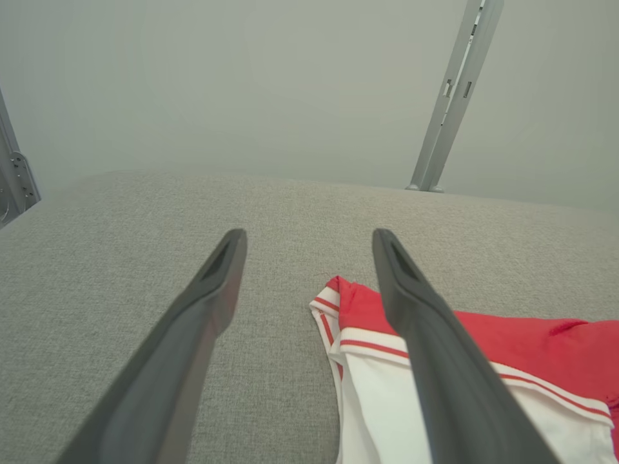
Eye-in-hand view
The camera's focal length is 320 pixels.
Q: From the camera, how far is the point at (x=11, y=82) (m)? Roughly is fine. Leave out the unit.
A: 0.62
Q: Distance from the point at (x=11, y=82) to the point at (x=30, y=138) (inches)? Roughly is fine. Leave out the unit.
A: 5
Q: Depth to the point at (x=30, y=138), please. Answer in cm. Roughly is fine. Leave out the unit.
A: 69
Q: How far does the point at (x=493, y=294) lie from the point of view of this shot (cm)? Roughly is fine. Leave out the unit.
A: 29
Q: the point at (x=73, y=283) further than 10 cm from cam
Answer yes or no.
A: yes
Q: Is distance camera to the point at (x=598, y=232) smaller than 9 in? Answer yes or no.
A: no
